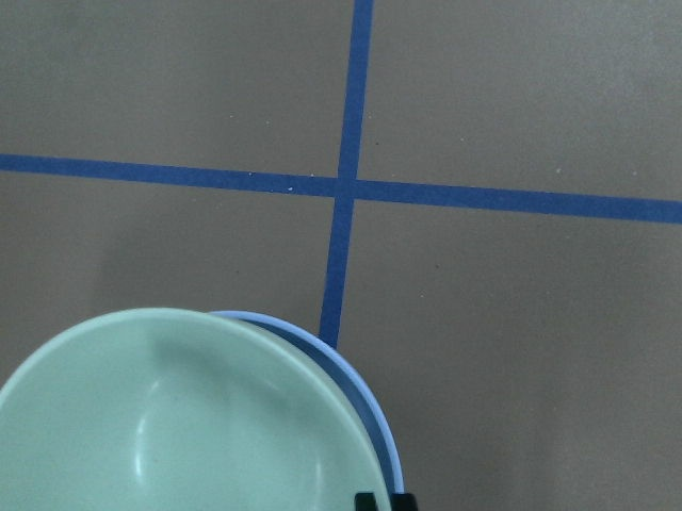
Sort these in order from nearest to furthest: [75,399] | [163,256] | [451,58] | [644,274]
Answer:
[75,399] < [644,274] < [451,58] < [163,256]

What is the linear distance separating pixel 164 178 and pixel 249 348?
0.123 m

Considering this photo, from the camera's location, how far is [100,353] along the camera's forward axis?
0.598 ft

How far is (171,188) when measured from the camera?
260 mm

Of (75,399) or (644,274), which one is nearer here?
(75,399)

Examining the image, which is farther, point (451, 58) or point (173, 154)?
point (173, 154)

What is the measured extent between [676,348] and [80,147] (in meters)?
0.311

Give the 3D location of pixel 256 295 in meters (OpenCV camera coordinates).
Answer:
(-0.043, 0.021, 0.246)

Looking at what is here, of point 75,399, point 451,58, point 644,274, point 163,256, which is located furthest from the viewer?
point 163,256

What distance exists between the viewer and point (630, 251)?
215mm

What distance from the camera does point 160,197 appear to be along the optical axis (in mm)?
261

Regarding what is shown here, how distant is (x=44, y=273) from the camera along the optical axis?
0.888 feet

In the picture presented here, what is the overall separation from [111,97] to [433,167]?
7.11 inches

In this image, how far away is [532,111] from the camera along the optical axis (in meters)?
0.228

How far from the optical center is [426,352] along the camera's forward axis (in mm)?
228

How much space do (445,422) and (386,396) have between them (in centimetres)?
2.9

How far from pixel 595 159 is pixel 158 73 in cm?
22.5

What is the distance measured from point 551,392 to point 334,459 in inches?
4.04

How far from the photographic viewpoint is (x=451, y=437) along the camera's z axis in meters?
0.224

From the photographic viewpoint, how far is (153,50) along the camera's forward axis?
0.268 metres

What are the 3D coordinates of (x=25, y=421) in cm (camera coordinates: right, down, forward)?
(-11.4, 6.0, 17.7)

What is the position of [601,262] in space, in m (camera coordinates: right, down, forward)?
(0.115, 0.004, 0.217)
